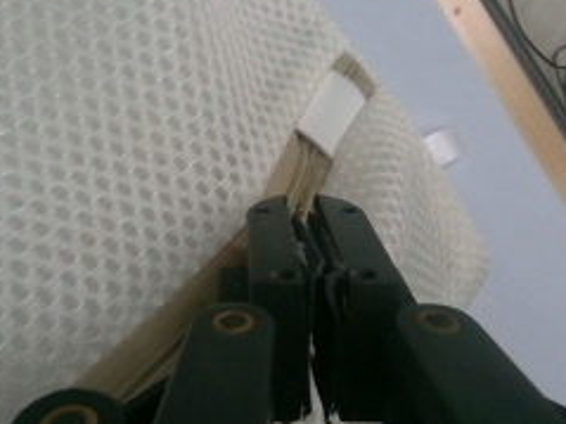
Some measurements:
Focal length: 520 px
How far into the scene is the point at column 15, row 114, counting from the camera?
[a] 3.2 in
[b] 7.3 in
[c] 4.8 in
a
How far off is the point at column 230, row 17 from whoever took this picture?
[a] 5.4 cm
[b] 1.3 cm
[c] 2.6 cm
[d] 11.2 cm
d
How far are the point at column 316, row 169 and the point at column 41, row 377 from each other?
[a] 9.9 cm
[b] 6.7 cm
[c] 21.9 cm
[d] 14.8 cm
b
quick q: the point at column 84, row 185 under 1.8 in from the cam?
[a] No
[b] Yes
a
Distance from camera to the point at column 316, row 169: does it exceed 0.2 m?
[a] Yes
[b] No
b
